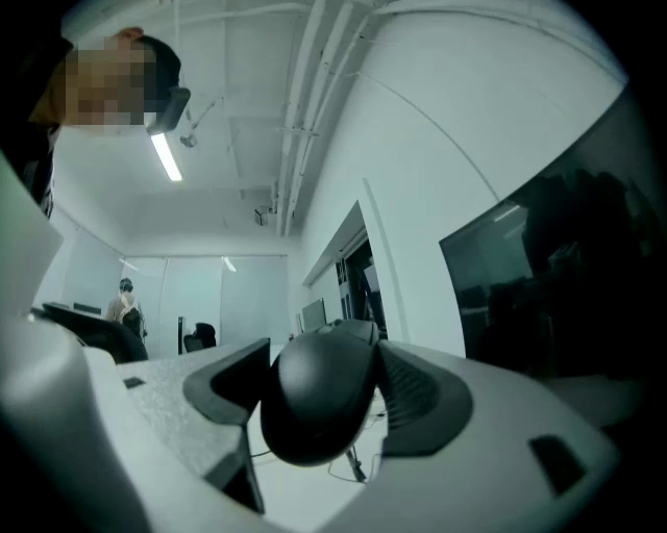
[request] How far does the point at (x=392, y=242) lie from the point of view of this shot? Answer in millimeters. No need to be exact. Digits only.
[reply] 675
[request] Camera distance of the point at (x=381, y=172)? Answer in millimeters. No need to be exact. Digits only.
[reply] 713
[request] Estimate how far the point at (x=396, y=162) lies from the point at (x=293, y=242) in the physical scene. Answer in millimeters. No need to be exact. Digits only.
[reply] 2546
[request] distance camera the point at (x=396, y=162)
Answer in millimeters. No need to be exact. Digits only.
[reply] 610
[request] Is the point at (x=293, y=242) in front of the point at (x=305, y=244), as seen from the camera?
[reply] No.
